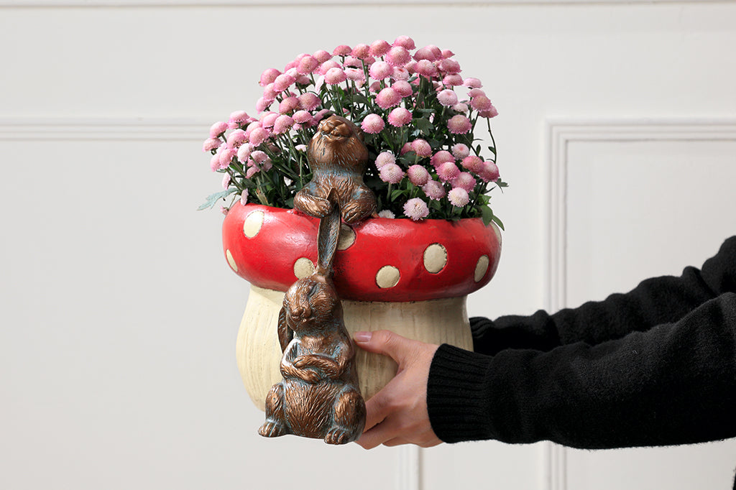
(1) Do you know how wide the potted flowering plant at [403, 183] is? Answer in a sentence.
Solution: The real width of the potted flowering plant at [403, 183] is roughly 27.8 centimeters.
(2) wondering how long the ribbed knit cuff at [458, 394] is
Answer in a sentence.
Solution: The true length of the ribbed knit cuff at [458, 394], not its pixel size, is 8.6 centimeters.
(3) So how far away from us is the ribbed knit cuff at [458, 394] in this picture? Answer in a sentence.
Solution: The ribbed knit cuff at [458, 394] appears at a camera distance of 93.4 centimeters.
(4) What's the 3D distance the potted flowering plant at [403, 183] to the mushroom planter at [364, 282]? Answer in a sentence.
Solution: The distance from the potted flowering plant at [403, 183] to the mushroom planter at [364, 282] is 9.6 centimeters.
